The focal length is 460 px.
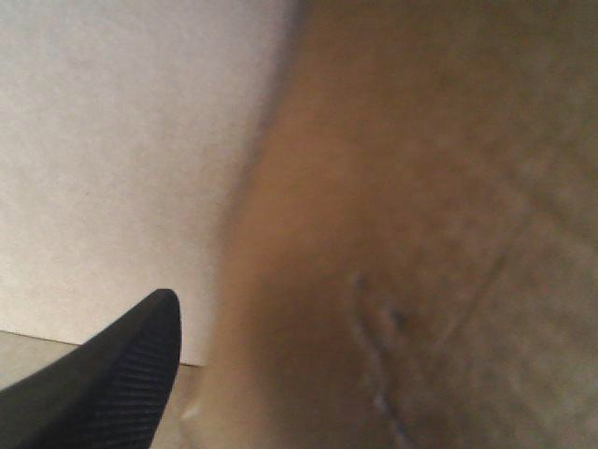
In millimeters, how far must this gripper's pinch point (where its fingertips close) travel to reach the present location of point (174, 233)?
79

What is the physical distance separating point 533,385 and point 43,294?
183mm

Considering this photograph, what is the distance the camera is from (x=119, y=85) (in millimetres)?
166

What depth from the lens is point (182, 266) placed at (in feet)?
0.602

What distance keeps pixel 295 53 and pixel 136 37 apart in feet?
0.182

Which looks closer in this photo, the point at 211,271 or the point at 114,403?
the point at 114,403

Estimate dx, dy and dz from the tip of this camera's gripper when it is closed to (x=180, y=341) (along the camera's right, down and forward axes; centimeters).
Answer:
(-3.2, 0.5, 0.1)

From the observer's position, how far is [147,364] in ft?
0.323

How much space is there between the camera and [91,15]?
0.160m

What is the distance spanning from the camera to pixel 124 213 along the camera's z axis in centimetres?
17.9

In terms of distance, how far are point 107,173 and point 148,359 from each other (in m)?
0.096

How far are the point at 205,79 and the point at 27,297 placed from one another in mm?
118

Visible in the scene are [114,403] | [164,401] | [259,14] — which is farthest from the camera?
[259,14]

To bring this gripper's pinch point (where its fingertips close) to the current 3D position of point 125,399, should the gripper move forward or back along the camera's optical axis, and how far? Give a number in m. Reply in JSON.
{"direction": "back", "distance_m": 0.034}

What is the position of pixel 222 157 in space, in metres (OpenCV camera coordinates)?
(-0.028, -0.017, 0.171)

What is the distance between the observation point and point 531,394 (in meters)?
0.078

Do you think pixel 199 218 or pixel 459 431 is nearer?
pixel 459 431

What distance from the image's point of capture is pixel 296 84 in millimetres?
158

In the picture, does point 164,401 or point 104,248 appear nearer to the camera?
point 164,401

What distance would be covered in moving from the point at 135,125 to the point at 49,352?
0.351 ft

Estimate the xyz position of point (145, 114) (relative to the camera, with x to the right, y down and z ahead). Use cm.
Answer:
(-5.5, -3.2, 16.8)

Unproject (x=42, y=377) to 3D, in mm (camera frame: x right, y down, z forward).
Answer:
(-43, 29, 78)

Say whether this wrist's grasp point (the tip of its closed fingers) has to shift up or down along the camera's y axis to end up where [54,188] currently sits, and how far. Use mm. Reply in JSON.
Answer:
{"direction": "up", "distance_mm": 38}

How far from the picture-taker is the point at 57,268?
188 mm

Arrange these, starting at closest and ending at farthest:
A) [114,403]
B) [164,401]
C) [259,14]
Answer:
[114,403], [164,401], [259,14]

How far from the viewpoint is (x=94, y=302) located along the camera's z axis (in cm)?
19.0

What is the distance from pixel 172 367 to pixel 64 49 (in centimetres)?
11.8
